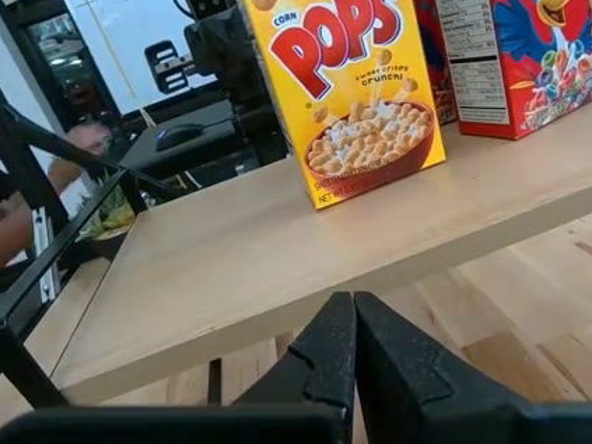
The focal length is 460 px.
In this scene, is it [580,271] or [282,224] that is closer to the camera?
[282,224]

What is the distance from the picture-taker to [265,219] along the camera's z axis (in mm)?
243

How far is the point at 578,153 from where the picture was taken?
7.46 inches

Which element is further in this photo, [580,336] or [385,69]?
[580,336]

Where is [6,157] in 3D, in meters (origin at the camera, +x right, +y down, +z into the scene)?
(-0.430, -0.096, 0.683)

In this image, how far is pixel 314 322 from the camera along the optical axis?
3.34 inches

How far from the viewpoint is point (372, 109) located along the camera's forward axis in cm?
21.4

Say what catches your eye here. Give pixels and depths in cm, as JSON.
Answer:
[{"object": "yellow box", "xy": [346, 76], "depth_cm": 20.7}]

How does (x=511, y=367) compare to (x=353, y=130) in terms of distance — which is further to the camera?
(x=511, y=367)

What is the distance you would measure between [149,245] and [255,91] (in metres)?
0.45

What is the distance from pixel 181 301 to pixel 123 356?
0.107 ft

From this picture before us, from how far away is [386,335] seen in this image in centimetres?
7.9

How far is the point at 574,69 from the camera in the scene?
0.739 ft

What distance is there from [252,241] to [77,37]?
352.5cm

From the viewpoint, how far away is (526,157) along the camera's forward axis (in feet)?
0.67

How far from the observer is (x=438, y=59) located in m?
0.27

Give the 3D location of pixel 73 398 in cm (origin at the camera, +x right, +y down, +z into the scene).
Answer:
(-8.0, 6.3, 16.3)

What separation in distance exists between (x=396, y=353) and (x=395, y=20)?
0.17 metres
